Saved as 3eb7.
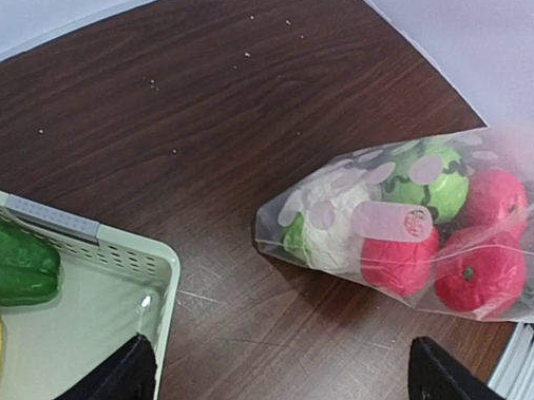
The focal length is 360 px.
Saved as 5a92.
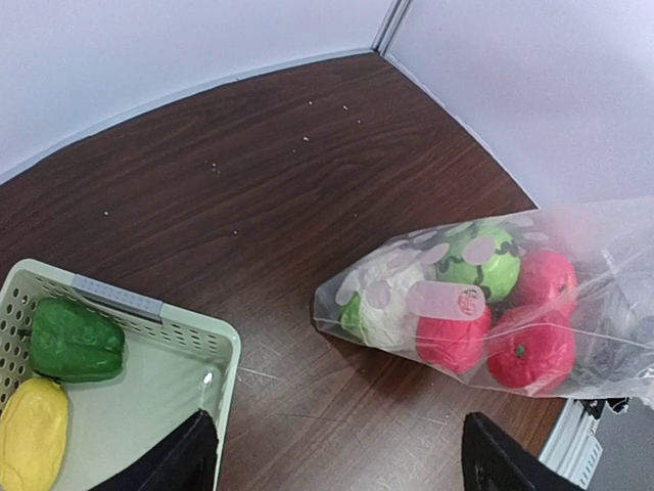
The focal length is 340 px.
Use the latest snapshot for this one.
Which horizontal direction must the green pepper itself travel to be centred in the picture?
right

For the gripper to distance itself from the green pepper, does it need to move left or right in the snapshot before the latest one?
right

